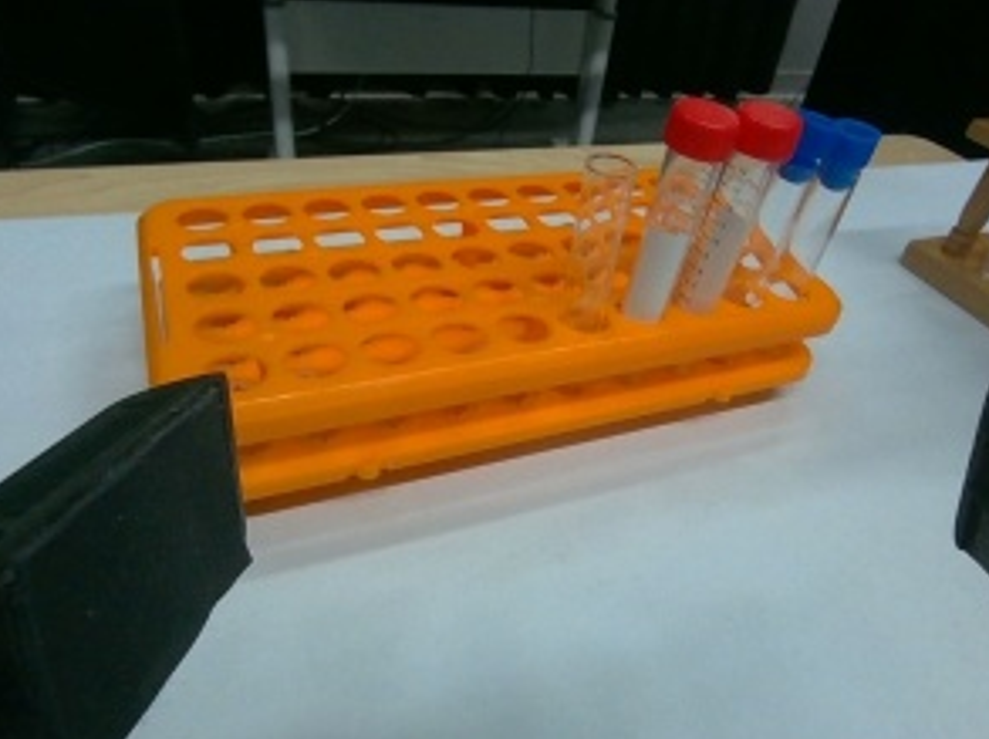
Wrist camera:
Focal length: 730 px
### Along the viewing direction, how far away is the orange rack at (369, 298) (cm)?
24.6 centimeters.

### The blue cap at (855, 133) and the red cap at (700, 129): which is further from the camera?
The blue cap.

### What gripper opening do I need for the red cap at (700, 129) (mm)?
20 millimeters.

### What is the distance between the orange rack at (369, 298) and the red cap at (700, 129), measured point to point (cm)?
11.8 centimeters.

